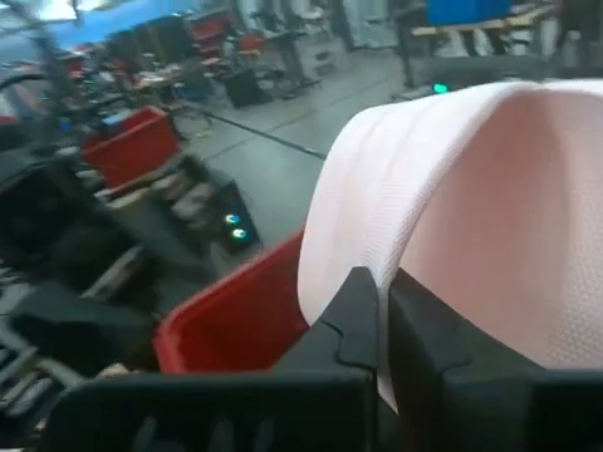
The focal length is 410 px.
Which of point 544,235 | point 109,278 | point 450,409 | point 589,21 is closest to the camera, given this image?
point 450,409

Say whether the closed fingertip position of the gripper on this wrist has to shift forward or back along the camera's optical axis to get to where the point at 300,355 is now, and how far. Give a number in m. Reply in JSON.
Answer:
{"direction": "back", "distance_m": 0.046}

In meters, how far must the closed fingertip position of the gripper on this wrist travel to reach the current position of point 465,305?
0.058

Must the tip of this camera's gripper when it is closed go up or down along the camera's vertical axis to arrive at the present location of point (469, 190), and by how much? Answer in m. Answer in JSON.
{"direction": "up", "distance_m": 0.032}

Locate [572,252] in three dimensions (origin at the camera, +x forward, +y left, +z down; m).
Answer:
(0.136, -0.097, 0.010)

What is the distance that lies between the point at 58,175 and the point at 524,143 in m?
0.270

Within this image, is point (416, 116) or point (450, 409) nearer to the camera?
point (450, 409)

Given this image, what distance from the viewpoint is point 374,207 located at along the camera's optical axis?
0.112 metres

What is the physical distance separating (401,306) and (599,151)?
0.098 meters

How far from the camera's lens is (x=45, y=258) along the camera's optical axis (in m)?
0.275

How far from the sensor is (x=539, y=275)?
0.143 metres

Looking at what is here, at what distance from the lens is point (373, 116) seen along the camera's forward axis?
0.458ft

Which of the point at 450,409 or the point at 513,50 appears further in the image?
the point at 513,50

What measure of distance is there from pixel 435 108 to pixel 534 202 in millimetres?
61

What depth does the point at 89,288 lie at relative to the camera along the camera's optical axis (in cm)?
27.9

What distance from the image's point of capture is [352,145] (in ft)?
0.460

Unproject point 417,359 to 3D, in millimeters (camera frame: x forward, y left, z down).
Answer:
(69, -20, 23)

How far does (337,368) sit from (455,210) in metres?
0.110

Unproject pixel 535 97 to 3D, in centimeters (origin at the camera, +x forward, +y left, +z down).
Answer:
(12.6, -7.7, -4.2)

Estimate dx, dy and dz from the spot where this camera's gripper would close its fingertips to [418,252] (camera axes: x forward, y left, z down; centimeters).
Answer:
(3.9, -2.2, -0.8)

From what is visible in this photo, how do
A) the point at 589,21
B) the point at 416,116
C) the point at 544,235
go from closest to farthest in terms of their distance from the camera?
1. the point at 416,116
2. the point at 544,235
3. the point at 589,21

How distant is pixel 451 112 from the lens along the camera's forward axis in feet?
0.358

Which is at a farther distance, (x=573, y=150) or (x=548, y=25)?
(x=548, y=25)

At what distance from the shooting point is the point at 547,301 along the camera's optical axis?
140 mm

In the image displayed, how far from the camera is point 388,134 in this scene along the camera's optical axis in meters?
0.124

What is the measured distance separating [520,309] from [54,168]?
0.911 ft

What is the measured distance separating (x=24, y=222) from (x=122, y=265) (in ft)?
0.201
